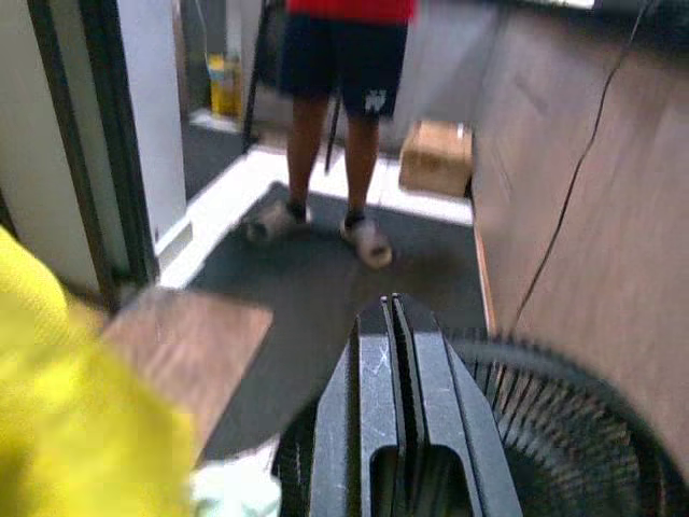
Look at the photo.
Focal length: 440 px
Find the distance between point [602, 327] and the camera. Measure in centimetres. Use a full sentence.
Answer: From the lens, point [602, 327] is about 60 centimetres away.
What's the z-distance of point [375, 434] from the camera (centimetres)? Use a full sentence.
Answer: The distance from the camera to point [375, 434] is 7 centimetres.
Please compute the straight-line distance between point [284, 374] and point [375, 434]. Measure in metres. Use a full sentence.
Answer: The Euclidean distance from point [284, 374] to point [375, 434] measures 0.95 metres.
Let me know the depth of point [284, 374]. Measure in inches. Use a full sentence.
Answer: Seen from the camera, point [284, 374] lies at a depth of 38 inches.
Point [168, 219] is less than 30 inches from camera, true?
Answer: no
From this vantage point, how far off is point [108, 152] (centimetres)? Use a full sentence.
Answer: Measured from the camera, point [108, 152] is 93 centimetres away.
